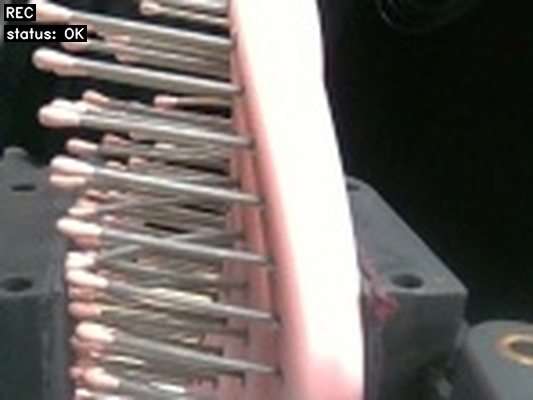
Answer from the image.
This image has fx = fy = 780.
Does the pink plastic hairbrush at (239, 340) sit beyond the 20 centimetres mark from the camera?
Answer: Nope
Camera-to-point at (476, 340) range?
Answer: 8.4 centimetres
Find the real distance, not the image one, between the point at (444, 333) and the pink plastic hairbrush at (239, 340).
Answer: 2.2 centimetres
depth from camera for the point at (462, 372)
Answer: 8.2 centimetres
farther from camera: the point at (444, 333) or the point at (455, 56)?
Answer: The point at (455, 56)
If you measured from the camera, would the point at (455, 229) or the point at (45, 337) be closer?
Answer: The point at (45, 337)
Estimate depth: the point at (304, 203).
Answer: 8.7 centimetres
